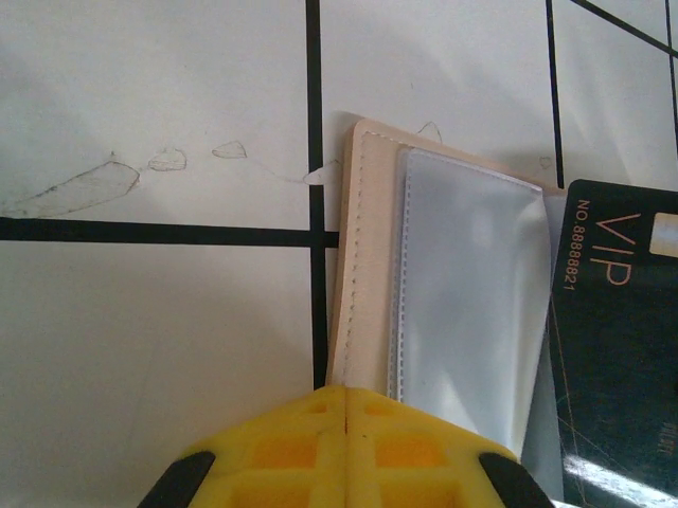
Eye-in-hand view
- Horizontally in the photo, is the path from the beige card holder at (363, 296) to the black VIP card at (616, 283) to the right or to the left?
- Right
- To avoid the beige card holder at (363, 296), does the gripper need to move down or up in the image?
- Down
